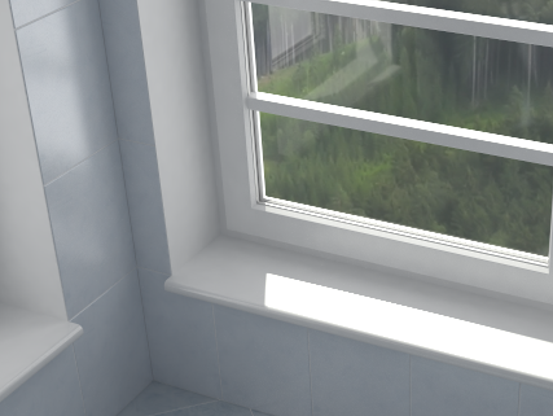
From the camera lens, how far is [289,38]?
2.52 metres

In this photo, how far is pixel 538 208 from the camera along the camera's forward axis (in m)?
2.39

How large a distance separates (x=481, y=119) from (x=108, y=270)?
923 mm

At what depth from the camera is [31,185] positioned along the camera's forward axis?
8.02ft

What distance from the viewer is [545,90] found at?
2.26 m

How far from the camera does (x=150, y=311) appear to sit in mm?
2823

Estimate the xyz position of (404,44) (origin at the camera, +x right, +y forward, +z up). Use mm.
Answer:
(266, 2383, 339)

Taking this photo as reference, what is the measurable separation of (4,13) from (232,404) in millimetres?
1090

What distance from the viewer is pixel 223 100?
267 centimetres

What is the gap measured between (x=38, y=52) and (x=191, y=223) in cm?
60

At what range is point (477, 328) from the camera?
245cm

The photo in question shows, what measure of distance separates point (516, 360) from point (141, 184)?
0.93m

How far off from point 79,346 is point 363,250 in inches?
26.6

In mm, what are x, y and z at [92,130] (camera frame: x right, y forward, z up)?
(-390, 2535, 165)

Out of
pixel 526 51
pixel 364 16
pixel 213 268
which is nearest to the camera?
pixel 526 51

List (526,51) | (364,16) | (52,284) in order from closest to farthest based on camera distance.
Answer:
1. (526,51)
2. (364,16)
3. (52,284)

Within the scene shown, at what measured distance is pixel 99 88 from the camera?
253 cm

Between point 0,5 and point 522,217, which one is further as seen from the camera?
point 522,217

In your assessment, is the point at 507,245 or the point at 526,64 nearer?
the point at 526,64

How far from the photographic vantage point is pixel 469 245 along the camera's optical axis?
252cm

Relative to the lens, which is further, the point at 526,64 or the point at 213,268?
the point at 213,268

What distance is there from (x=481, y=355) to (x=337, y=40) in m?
0.73

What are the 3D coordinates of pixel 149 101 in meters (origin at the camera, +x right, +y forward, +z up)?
(-0.27, 2.53, 0.23)
